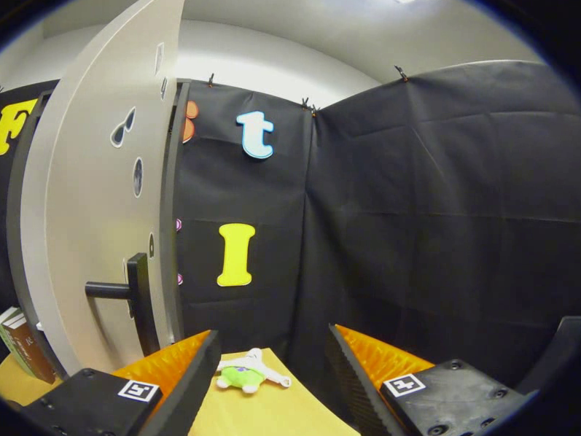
### What is the distance between the camera and the point at x=324, y=82? Roughly is fine.
Approx. 1.32 metres.

### I want to know how far the point at x=197, y=309 is from the camera. Roughly is fine.
Approx. 0.92 metres.

### Who is nearer to the camera, the point at x=234, y=385 or the point at x=447, y=159?
The point at x=234, y=385.

### At what distance from the camera does the point at x=303, y=207 appear? Roughly is fine.
Approx. 1.15 metres.

### Distance of the point at x=271, y=250 from the lens? Roughly is fine.
Approx. 1.08 metres.

### 2 metres — is the point at x=277, y=121 closer than that to the camera? (Y/N)
Y.

### how far is the point at x=271, y=250 from the point at x=197, y=309 in real life
Roughly is fine.
Approx. 0.46 metres.

